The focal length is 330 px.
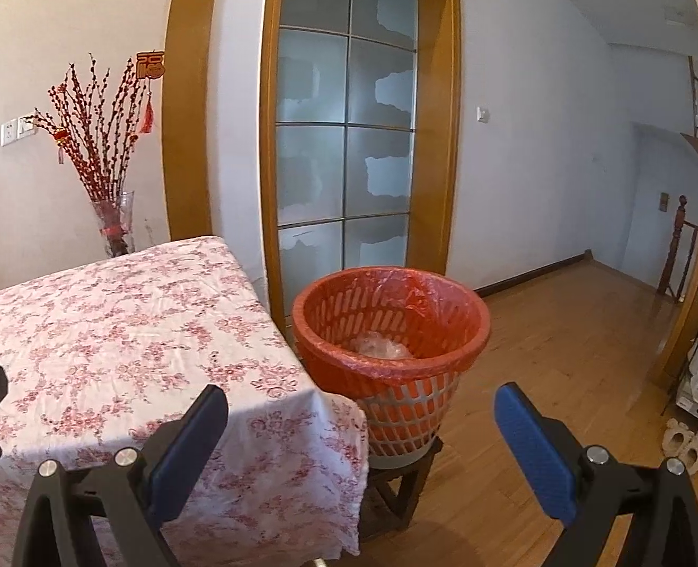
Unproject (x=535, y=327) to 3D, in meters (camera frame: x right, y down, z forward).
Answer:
(1.179, 0.267, 1.809)

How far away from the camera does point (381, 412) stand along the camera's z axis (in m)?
0.40

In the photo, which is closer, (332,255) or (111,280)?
(111,280)

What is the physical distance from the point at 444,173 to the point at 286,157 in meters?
0.83

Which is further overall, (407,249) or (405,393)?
(407,249)

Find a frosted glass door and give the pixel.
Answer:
[346,165]

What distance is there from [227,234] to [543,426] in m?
1.25

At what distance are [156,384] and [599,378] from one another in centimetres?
189.4

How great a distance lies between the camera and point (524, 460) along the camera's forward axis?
7.9 centimetres

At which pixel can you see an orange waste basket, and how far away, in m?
(391, 334), 0.618 m

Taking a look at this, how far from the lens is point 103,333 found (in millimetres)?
348

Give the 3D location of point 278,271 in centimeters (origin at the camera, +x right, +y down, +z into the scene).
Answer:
(-29.1, -5.0, 132.8)

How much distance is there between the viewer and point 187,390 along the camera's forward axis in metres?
0.27

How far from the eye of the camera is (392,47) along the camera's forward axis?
1.47 metres

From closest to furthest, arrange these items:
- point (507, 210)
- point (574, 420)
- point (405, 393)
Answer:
point (405, 393) < point (574, 420) < point (507, 210)

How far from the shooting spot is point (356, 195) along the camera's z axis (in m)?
1.75

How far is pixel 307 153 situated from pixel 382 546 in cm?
164.4

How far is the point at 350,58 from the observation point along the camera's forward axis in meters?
1.40

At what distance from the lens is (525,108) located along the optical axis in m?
1.76
